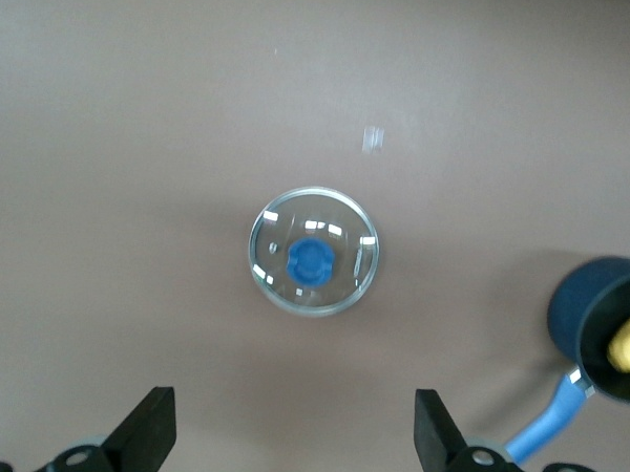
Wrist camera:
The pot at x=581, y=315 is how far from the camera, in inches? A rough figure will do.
18
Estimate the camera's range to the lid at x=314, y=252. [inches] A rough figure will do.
19
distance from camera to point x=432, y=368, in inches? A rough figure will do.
22
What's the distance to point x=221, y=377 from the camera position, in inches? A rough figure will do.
23
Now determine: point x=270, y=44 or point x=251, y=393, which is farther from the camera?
point x=251, y=393
